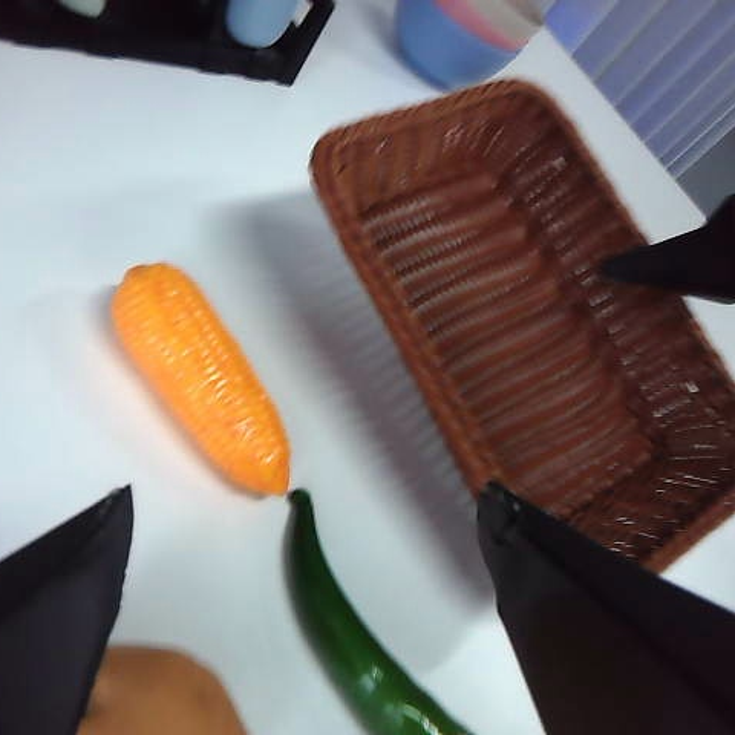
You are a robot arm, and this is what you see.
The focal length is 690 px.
After the wrist spins the camera half a turn around its viewing axis, where would the potato be relative to the cucumber: right or left?
=> right
Suppose the gripper grabbed at its current spot and missed the corn; from the camera's view, was the corn to the left or right of the miss?
=> left
Which would a vertical shutter slit moving right-to-left across the frame expose last, the potato or the cucumber?
=> the potato
Splitting the image down the middle, would the right piece hold less or more of the corn than the left piece?
=> less
First claim: the potato is not nearer the camera than the corn. Second claim: the corn is not nearer the camera than the potato. Which is mistaken, the second claim or the first claim?
=> the first claim
A curtain is lowered over the photo from its top edge. Which of the corn or the cucumber gets covered first?
=> the corn
